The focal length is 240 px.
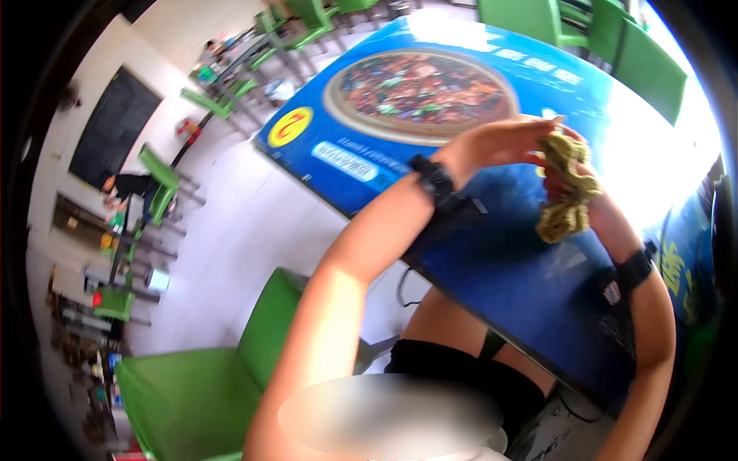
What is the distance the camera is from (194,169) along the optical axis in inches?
85.85

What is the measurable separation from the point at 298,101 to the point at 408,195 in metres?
0.473

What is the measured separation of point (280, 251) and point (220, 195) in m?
0.905

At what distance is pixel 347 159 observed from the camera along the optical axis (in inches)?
15.50

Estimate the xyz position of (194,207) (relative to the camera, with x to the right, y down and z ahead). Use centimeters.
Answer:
(-187.1, -30.6, 199.9)

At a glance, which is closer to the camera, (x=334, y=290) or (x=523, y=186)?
(x=334, y=290)

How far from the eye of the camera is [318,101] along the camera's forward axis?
493mm

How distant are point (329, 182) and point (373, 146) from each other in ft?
0.317

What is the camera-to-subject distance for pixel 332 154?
0.409 meters

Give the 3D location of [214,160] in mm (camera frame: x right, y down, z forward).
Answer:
(-1650, -809, 2024)

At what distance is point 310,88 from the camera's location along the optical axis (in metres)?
0.536

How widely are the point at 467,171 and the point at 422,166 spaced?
0.059m

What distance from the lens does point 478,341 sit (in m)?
0.456

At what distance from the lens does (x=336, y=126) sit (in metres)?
0.435

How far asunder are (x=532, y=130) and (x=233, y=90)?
8.341 feet

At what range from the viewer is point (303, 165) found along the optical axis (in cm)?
43.2

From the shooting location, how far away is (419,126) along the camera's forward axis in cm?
36.4

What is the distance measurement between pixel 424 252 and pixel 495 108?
11.57 inches

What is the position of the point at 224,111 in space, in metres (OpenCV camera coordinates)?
(-1.319, -1.135, 1.622)
